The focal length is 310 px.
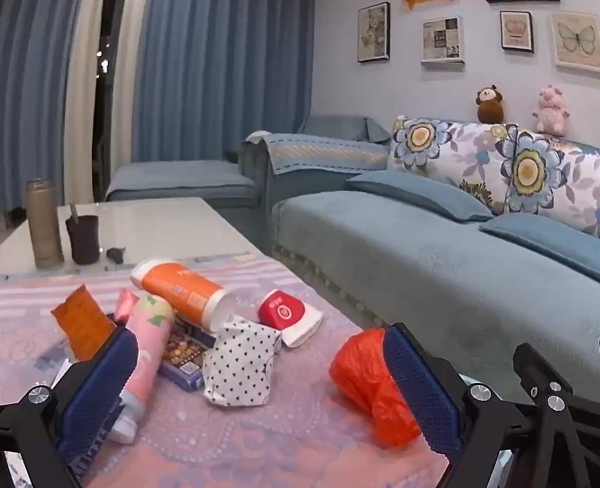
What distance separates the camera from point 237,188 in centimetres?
142.1

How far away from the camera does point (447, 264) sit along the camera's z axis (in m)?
0.69

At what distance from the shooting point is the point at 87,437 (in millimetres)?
60

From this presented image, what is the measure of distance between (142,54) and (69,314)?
2.37 meters

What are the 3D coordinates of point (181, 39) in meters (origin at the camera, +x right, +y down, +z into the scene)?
(-0.863, -1.590, 1.889)

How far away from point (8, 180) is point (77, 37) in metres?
1.20

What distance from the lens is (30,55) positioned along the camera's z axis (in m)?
1.28

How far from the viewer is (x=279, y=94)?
2.46 metres

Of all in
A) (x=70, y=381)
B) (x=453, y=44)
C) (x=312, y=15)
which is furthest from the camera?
(x=312, y=15)

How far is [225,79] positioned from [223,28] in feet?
1.51

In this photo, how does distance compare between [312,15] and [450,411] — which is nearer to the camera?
[450,411]

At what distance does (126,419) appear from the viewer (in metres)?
0.21

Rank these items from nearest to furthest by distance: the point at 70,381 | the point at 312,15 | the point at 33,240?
the point at 70,381
the point at 33,240
the point at 312,15

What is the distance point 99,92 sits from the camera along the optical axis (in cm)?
184.0

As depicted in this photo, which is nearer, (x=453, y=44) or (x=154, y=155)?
(x=453, y=44)

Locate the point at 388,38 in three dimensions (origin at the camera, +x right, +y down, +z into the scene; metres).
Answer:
(0.644, -1.370, 1.712)

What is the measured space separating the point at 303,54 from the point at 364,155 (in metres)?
1.58

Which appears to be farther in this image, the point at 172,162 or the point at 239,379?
the point at 172,162

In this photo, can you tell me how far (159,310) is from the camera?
0.31 m

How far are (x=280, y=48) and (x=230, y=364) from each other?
2730mm

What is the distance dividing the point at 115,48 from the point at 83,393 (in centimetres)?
259.4

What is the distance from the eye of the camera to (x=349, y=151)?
147.2 cm

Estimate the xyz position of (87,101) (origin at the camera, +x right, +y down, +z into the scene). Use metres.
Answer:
(-1.528, -1.071, 1.721)
